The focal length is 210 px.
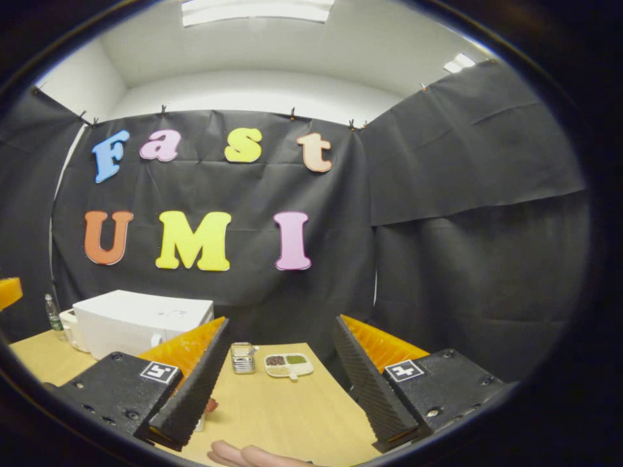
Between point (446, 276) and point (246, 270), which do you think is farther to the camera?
point (246, 270)

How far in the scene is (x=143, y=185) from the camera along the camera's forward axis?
757 mm

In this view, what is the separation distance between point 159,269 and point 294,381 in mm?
775

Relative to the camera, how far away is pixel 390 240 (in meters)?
0.99

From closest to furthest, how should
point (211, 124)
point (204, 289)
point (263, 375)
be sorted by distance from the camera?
point (263, 375)
point (204, 289)
point (211, 124)

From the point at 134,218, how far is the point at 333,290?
106.9 cm

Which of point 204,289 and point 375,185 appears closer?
point 204,289

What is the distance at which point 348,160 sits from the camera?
1.14 metres

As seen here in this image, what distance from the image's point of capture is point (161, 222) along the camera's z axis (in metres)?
0.79

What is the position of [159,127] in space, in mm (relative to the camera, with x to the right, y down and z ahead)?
(-842, -728, 818)

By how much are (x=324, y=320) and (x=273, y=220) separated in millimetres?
625

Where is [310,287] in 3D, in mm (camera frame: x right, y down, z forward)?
(1, 298, 981)

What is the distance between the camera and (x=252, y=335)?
858mm

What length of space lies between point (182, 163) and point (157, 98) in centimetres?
72.9

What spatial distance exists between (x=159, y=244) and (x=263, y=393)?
81.8 centimetres

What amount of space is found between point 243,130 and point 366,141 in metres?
0.75

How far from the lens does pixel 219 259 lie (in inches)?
33.93

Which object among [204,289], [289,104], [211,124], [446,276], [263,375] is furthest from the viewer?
[289,104]

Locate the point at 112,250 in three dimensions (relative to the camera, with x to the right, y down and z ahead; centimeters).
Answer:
(-91.5, 8.4, 63.5)

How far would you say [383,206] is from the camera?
3.387 feet

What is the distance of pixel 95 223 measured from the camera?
0.59 m

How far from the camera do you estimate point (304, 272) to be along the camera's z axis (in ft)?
3.22

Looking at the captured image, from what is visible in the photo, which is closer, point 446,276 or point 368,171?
point 446,276
